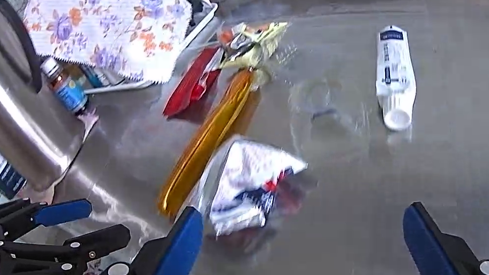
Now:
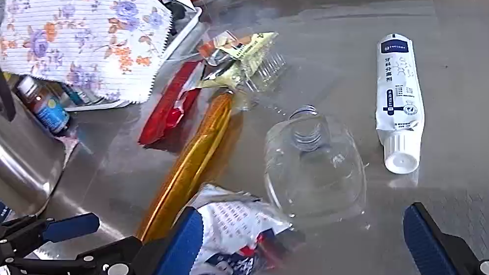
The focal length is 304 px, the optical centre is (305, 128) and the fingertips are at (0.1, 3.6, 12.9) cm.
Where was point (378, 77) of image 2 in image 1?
[377, 58]
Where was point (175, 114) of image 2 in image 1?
[199, 89]
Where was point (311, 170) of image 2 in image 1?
[321, 129]
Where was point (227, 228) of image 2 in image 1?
[255, 163]
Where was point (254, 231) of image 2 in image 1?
[277, 167]
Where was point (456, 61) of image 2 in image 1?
[448, 52]
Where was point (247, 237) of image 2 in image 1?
[272, 172]
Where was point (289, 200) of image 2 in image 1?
[304, 149]
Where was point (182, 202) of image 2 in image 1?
[205, 162]
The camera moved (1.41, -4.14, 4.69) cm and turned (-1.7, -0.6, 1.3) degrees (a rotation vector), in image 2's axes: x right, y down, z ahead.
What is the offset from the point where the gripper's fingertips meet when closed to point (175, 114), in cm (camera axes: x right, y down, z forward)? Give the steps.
Match in image 1: (199, 89)
Lens distortion: small
Without the rotation = (199, 89) rotated by (1.7, 0.6, -1.3) degrees = (201, 82)
Parallax in y = 82 − 114 = -32 px
Pixels from centre = 82 − 128 = -46 px
Depth = (focal length × move down − pixels from centre × move ahead) ÷ parallax = (304 × (-4.14) − (-46) × 4.69) ÷ (-32) = (-1258.56 − (-215.74)) ÷ (-32) = -1042.82 ÷ (-32) = 32.6 cm
Right of the camera ≈ -14.9 cm
Down from the camera ≈ -1.6 cm
Offset = (right, down, depth) − fingertips = (-14.9, -1.6, 32.6) − (0.1, 3.6, 12.9) = (-15.0, -5.2, 19.7) cm
Would closing now pinch that exact spot? no
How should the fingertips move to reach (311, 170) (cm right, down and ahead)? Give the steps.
Match in image 1: (321, 129)
Lens distortion: small
Without the rotation = (321, 129) rotated by (1.7, 0.6, -1.3) degrees = (324, 120)
Parallax in y = 120 − 170 = -50 px
Pixels from centre = 120 − 128 = -8 px
Depth = (focal length × move down − pixels from centre × move ahead) ÷ parallax = (304 × (-4.14) − (-8) × 4.69) ÷ (-50) = (-1258.56 − (-37.52)) ÷ (-50) = -1221.04 ÷ (-50) = 24.4 cm
Right of the camera = (x − centre x) × depth ÷ focal length = (311 − 305) × 24.4 ÷ 304 = 0.5 cm
Down from the camera = (y − centre y) × depth ÷ focal length = (170 − 128) × 24.4 ÷ 304 = 3.4 cm
Offset = (right, down, depth) − fingertips = (0.5, 3.4, 24.4) − (0.1, 3.6, 12.9) = (0.4, -0.2, 11.5) cm
Would closing now pinch that exact spot? no
